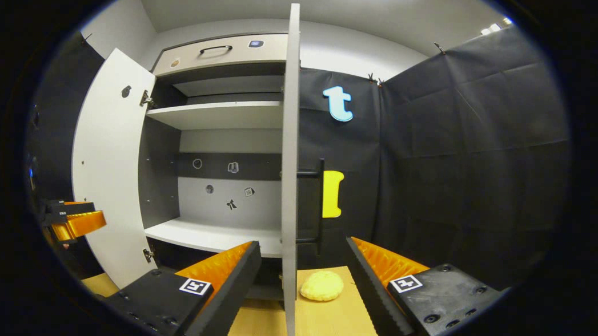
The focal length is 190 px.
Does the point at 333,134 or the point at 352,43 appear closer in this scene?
the point at 333,134

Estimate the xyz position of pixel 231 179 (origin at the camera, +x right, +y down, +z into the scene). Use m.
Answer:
(-0.263, 0.055, 0.674)

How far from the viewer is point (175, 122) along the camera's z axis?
1.810ft

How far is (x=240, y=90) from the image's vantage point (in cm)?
67.9

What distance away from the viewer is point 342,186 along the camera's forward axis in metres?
1.209

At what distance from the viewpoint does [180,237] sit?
448mm

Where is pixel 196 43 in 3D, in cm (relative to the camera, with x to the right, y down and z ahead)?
(-38.3, -52.0, 44.2)

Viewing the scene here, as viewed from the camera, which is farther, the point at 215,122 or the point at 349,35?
the point at 349,35

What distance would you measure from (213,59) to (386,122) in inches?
47.13

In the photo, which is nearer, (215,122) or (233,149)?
(215,122)

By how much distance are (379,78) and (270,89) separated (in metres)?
1.269

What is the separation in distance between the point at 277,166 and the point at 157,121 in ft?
1.669

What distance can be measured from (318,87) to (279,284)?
4.429 feet

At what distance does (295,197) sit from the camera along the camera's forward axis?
190mm

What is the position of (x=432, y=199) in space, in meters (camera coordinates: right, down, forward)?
(0.696, 0.200, 0.762)

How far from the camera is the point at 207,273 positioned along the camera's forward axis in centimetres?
8.7

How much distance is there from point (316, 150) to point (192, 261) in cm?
102.7

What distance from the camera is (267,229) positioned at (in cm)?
63.4

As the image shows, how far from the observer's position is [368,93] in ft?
4.152

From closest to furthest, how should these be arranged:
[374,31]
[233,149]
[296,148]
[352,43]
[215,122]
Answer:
[296,148]
[215,122]
[233,149]
[352,43]
[374,31]

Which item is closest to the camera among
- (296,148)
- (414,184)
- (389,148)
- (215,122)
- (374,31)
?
(296,148)

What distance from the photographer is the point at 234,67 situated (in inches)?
18.73

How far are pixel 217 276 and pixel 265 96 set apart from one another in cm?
77.3
